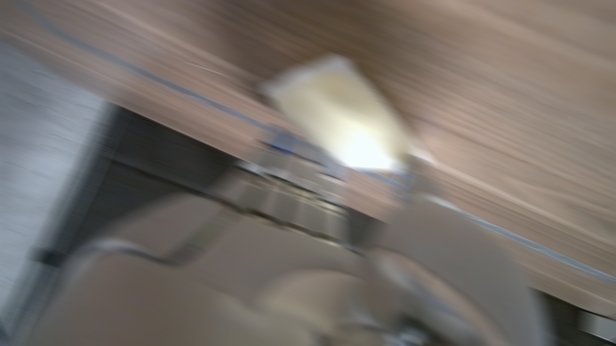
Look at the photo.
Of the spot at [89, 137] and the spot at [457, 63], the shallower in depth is the spot at [457, 63].
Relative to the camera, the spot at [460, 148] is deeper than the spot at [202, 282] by 0.085 m.
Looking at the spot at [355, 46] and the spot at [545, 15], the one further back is the spot at [355, 46].
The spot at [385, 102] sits 0.120 m from the camera.
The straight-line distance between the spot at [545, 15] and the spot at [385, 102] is 0.063 m.
